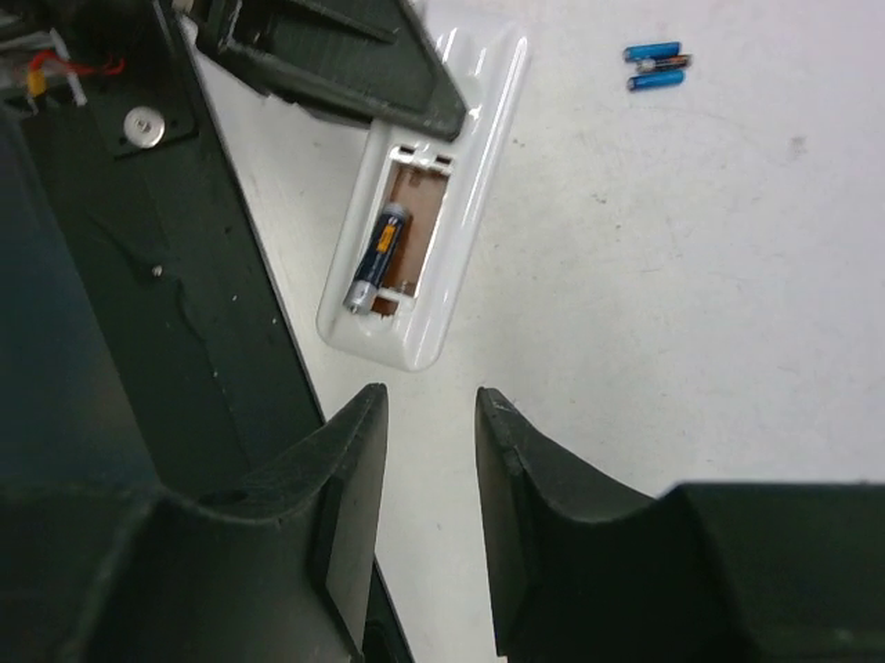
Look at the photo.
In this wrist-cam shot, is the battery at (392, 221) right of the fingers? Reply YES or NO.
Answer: NO
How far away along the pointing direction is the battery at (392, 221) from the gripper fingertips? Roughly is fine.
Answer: Looking down the gripper's axis, the fingertips are behind the battery at (392, 221) by 3 in.
